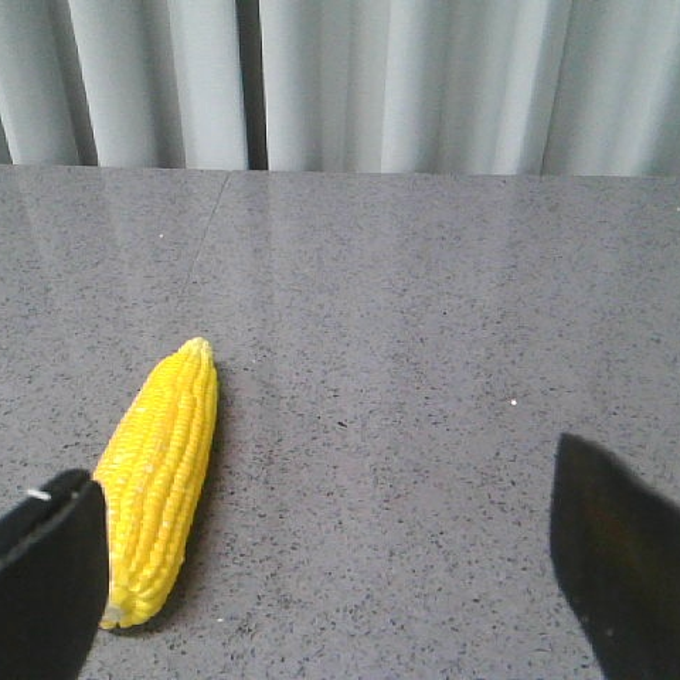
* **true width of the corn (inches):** 1.9
